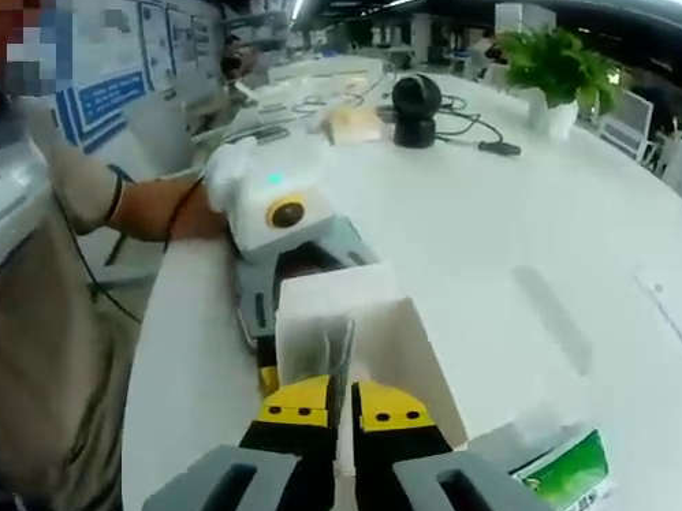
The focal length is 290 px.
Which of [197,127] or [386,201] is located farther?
[197,127]

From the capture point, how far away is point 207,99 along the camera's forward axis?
294.6 centimetres

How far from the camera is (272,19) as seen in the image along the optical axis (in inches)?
138.22

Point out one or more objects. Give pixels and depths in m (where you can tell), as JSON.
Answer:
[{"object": "table", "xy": [587, 260], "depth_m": 0.259}, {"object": "open box", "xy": [375, 321], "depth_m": 0.160}, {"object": "potted plant", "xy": [559, 68], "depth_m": 0.416}, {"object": "person", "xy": [26, 260]}]

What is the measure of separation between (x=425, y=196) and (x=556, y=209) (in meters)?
0.209

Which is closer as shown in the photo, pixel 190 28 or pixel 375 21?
pixel 190 28

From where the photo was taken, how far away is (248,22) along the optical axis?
343.7 cm

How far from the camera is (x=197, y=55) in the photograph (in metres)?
2.805

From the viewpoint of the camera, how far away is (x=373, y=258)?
218mm

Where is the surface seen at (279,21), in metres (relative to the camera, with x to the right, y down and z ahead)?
(-1.087, -3.860, 3.555)

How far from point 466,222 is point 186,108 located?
339.3 centimetres

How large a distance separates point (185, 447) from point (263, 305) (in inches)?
5.17

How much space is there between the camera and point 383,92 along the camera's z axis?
923 millimetres

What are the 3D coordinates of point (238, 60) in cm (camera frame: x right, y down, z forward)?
(-129.3, -235.2, 278.9)

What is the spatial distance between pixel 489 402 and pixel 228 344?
0.203 metres

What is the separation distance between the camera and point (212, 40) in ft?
10.225

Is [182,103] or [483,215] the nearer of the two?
[483,215]

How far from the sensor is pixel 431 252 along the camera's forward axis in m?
0.295
